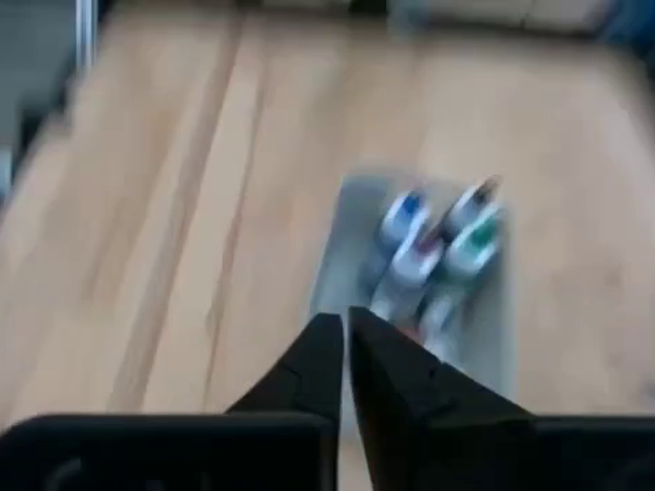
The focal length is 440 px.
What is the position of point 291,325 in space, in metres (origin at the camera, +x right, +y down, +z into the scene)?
(-0.031, 0.067, 0.371)

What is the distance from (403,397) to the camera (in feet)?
0.208

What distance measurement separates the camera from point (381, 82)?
0.558 metres

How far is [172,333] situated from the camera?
35.6cm

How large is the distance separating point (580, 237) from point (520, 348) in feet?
0.490

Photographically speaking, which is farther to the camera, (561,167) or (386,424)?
(561,167)

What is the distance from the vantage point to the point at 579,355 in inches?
15.18

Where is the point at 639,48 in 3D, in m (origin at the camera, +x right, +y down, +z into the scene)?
(0.429, -0.272, 0.633)

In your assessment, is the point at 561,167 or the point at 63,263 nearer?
the point at 63,263

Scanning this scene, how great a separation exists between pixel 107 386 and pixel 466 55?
581 millimetres

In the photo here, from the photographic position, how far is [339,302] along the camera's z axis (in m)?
0.386

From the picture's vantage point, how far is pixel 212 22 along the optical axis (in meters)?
0.595

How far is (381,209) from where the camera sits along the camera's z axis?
0.401m

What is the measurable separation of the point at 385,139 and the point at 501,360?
0.933 ft

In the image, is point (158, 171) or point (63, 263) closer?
point (63, 263)

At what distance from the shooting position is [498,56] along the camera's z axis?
2.007ft

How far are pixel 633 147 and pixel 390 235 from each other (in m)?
0.393

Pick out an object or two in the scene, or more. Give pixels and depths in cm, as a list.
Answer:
- bottles (435,246): 30.7 cm
